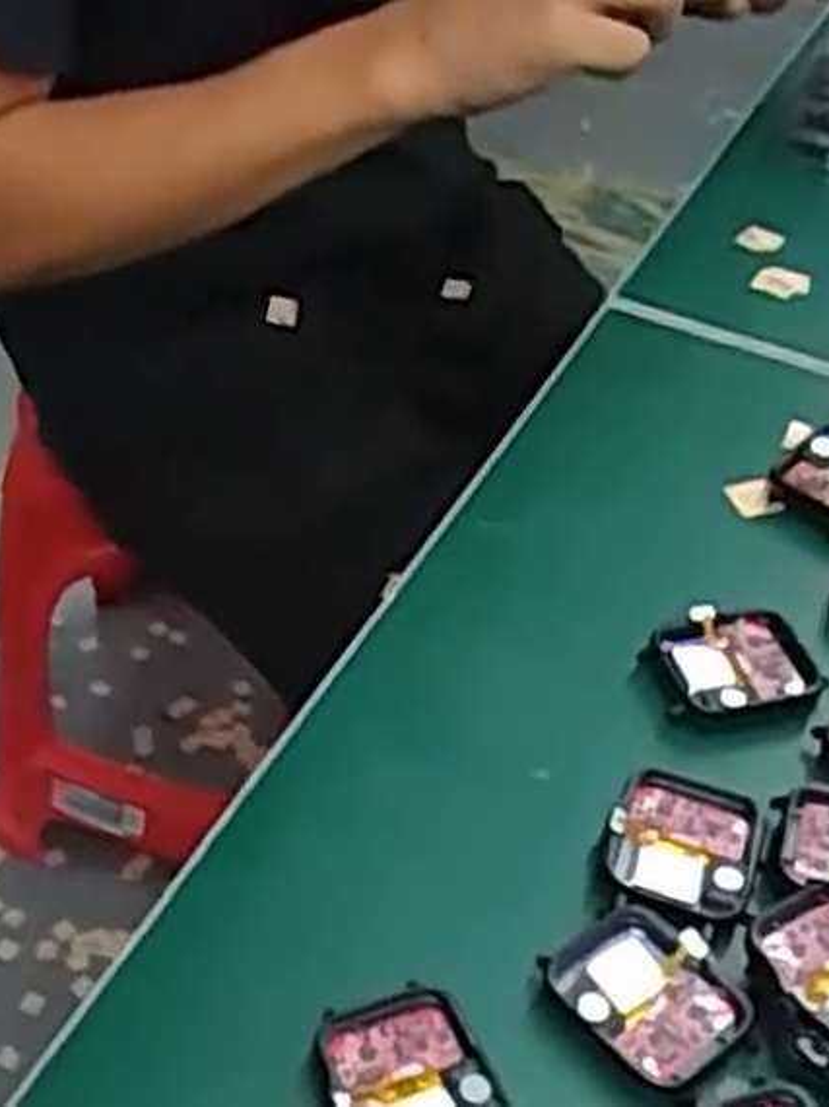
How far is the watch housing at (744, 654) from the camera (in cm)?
46.0
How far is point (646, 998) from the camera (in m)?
0.378
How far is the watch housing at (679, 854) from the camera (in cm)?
41.3
